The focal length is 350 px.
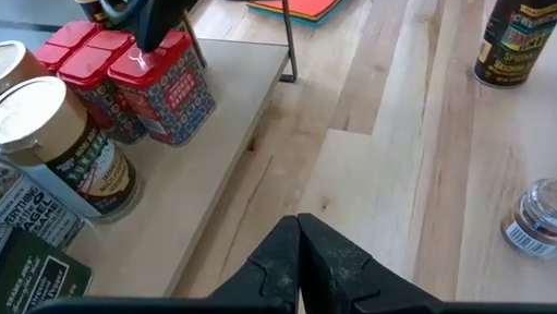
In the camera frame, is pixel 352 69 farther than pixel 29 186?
Yes

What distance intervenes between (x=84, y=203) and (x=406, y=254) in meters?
0.250

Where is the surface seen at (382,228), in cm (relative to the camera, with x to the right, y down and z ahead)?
(8.6, 5.9, 29.6)

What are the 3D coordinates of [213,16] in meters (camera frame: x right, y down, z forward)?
(-0.099, -0.211, 0.534)

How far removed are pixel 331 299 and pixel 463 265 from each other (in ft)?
0.804

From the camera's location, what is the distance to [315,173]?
338 mm

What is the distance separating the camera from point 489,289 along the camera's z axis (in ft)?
0.840

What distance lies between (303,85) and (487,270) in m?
0.256

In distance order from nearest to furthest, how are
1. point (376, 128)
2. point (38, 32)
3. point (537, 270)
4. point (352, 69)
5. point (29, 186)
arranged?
point (29, 186) < point (537, 270) < point (376, 128) < point (352, 69) < point (38, 32)

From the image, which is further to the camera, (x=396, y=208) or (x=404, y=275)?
(x=396, y=208)

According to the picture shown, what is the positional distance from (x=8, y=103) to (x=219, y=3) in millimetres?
399

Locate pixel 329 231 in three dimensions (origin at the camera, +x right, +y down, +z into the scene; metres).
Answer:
(0.013, 0.019, 0.090)

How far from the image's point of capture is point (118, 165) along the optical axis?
0.865 feet

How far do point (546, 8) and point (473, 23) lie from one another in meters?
0.138

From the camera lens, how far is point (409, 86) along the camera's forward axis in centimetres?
38.6

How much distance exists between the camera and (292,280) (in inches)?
2.53

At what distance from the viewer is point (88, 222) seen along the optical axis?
0.935 ft

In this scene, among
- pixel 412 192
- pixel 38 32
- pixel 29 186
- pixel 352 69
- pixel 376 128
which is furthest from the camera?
pixel 38 32

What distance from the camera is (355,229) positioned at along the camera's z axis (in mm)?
299

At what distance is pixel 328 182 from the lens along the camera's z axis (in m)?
0.330

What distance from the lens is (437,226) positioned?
0.290 metres

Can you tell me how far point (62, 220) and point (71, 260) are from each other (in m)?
0.042
